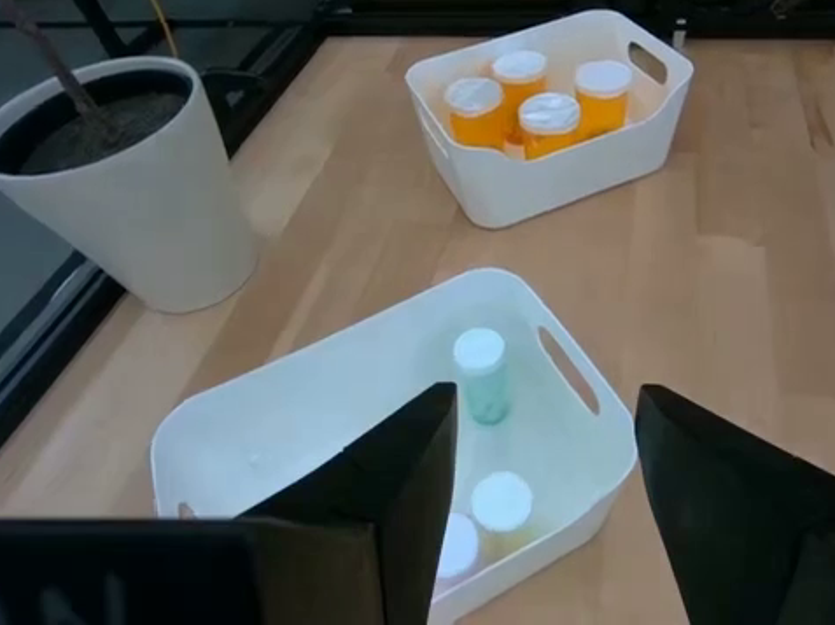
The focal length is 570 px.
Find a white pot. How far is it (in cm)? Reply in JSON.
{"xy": [139, 207], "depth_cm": 33.9}
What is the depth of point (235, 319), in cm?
41.7
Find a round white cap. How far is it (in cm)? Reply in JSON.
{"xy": [501, 492], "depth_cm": 24.7}
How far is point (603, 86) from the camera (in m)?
0.437
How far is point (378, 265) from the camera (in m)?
0.437
